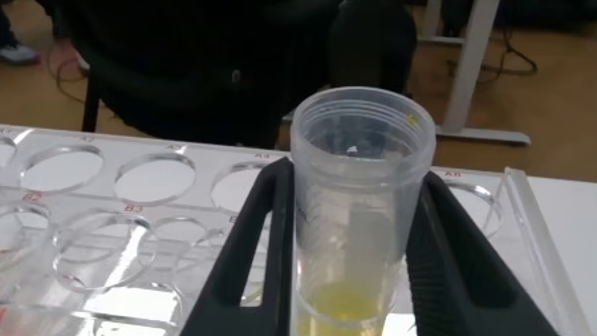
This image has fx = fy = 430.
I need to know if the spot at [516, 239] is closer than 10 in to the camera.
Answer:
yes
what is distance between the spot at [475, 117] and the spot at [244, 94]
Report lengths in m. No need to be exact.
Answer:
about 1.26 m
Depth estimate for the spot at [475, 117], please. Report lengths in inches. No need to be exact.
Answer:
about 68 in
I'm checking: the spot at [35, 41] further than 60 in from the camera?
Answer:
yes
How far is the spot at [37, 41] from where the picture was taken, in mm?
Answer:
about 2297 mm
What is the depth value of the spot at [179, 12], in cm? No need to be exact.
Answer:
about 65 cm
